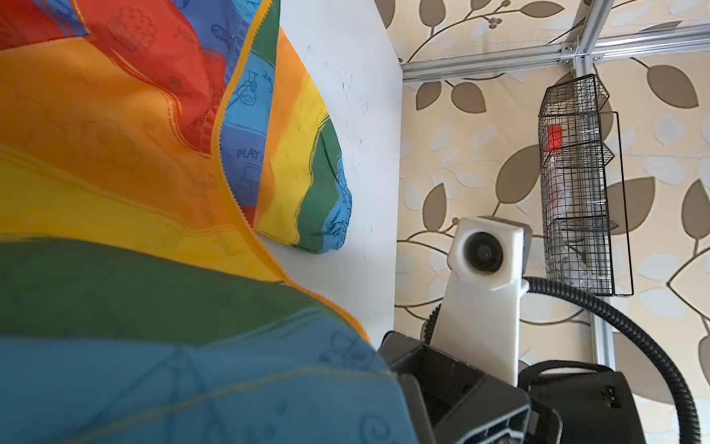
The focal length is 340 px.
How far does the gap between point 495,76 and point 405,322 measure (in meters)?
0.590

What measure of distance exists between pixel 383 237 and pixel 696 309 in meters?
0.598

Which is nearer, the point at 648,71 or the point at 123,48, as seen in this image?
the point at 123,48

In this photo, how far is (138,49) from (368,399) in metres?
0.182

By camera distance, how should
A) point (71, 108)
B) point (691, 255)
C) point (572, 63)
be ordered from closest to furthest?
1. point (71, 108)
2. point (691, 255)
3. point (572, 63)

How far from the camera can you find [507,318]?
18.3cm

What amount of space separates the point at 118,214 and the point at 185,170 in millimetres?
38

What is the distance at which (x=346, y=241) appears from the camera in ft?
1.623

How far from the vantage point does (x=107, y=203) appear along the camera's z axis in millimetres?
170

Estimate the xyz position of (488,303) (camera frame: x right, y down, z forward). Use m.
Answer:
(0.077, 0.043, 0.190)

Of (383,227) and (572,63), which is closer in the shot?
(383,227)

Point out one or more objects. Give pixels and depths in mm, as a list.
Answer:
- thin rainbow-striped jacket (102, 193): 169 mm

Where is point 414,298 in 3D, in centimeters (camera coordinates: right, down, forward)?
(14.1, 16.2, 78.2)

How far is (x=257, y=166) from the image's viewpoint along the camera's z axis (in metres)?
0.265

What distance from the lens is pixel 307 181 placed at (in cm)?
37.9

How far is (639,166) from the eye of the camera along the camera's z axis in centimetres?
64.2

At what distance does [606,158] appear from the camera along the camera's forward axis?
2.158ft

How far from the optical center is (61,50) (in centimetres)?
15.2
